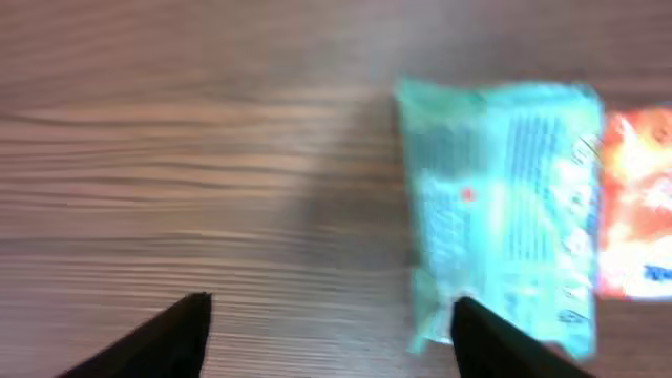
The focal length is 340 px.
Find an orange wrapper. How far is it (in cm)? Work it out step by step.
Position in the image: (635, 200)
Edge pixels: (635, 109), (635, 298)
Span in the image = 298 - 109 = 189 px
Real span: about 7.5 cm
Distance from the camera = focal length * real span / span in the image = 340 * 7.5 / 189 = 13.5 cm
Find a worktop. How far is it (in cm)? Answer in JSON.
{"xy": [189, 137], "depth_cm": 16.6}
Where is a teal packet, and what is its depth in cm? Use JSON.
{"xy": [502, 210], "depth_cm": 13.5}
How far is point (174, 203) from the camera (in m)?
0.174
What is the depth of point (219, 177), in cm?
16.8
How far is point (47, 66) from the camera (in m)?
0.167
